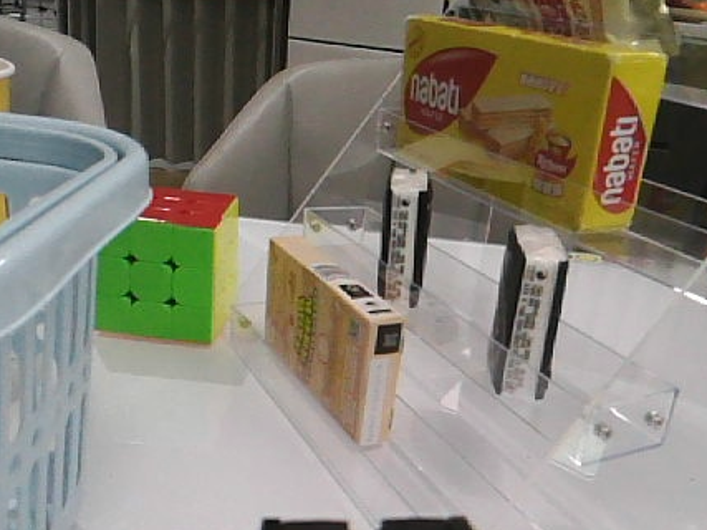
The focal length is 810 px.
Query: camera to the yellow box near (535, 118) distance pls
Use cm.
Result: 44.4
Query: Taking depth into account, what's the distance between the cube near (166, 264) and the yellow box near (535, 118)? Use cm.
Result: 27.1
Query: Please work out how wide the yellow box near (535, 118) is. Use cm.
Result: 9.1
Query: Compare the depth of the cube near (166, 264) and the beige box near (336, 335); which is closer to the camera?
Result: beige box
